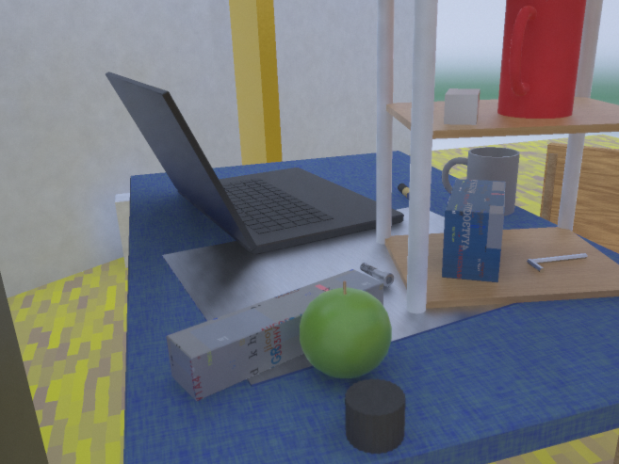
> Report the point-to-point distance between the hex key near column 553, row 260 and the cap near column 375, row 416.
0.360m
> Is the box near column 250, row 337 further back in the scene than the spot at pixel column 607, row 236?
no
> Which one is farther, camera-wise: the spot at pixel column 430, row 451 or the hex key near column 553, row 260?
the hex key near column 553, row 260
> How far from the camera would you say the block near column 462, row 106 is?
0.516m
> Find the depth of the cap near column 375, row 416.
0.365m
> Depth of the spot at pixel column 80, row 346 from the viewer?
2.376m
